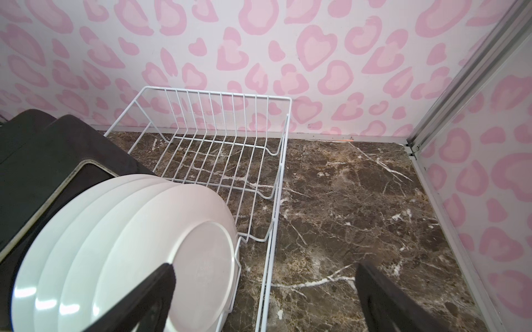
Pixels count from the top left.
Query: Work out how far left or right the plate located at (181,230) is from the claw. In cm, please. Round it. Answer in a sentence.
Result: The lateral shift required before the jaws line up with the plate located at (181,230) is 9 cm left.
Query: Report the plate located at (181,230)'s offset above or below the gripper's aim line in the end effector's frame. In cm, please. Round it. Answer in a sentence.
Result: In the gripper's own frame, the vertical correction needed to align with the plate located at (181,230) is 6 cm down.
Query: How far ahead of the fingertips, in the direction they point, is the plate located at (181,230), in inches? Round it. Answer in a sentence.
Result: The gripper's remaining advance to be level with the plate located at (181,230) is 3 in.
